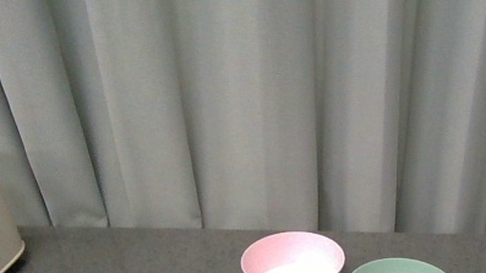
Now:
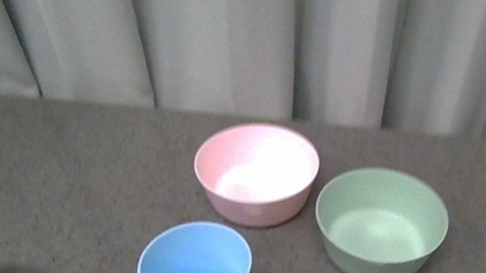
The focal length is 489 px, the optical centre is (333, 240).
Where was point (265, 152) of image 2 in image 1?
[297, 254]
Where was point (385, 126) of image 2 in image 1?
[398, 231]
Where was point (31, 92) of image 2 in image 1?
[101, 223]
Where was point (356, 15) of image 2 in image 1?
[366, 141]
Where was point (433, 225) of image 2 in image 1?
out of view
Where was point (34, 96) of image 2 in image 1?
[104, 225]
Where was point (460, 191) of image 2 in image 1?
out of view
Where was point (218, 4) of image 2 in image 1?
[256, 142]
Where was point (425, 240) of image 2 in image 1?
out of view
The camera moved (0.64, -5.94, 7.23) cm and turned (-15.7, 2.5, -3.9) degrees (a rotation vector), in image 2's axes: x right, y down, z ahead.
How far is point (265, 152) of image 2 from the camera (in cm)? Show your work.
In image 1: (297, 254)
Lens distortion: small
Without the rotation = (297, 254) rotated by (15.7, -2.5, 3.9) degrees = (278, 114)
Disparity in y = 114 − 152 = -38 px
Pixels from centre = 114 − 240 = -126 px
Depth = (focal length × move down − pixels from centre × move ahead) ÷ disparity = (489 × (-5.94) − (-126) × 7.23) ÷ (-38) = (-2904.66 − (-910.98)) ÷ (-38) = -1993.68 ÷ (-38) = 52.5 cm
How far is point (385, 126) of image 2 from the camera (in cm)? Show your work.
In image 1: (398, 231)
Lens distortion: small
Without the rotation = (398, 231) rotated by (15.7, -2.5, 3.9) degrees = (384, 97)
Disparity in y = 97 − 126 = -29 px
Pixels from centre = 97 − 240 = -143 px
Depth = (focal length × move down − pixels from centre × move ahead) ÷ disparity = (489 × (-5.94) − (-143) × 7.23) ÷ (-29) = (-2904.66 − (-1033.89)) ÷ (-29) = -1870.77 ÷ (-29) = 64.5 cm
